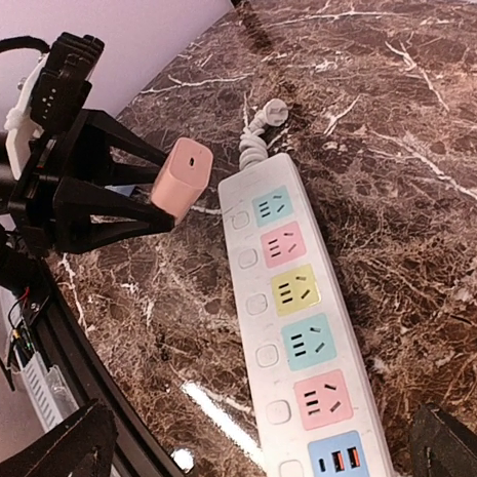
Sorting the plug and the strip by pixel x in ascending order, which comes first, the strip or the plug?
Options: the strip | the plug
the plug
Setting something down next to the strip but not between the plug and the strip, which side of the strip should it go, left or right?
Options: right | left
right
